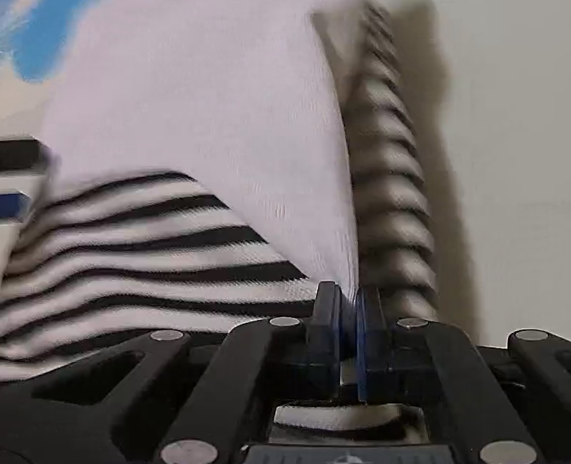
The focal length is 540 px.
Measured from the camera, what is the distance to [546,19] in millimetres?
256

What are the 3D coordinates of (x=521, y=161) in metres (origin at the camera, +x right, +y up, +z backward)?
(0.110, 0.032, -0.236)

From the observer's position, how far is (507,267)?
22.1cm

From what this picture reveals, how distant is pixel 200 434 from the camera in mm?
65

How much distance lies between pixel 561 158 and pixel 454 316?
8.8 centimetres

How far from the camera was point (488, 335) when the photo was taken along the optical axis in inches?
8.46

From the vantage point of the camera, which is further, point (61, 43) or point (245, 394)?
point (61, 43)

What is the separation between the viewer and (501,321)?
21.4cm

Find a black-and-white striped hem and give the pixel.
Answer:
(140,247)

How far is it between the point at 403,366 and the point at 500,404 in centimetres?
2.5

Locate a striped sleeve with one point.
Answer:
(392, 155)

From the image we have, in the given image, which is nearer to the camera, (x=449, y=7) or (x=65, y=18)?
(x=449, y=7)

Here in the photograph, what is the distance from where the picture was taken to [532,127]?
23.9 centimetres

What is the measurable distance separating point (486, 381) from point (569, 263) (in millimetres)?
158

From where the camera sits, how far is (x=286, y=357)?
0.096 meters

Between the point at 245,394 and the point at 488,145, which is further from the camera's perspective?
the point at 488,145

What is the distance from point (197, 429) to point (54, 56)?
599mm

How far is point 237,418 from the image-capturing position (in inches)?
2.74

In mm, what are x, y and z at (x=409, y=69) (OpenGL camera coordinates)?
(70, 91, -291)
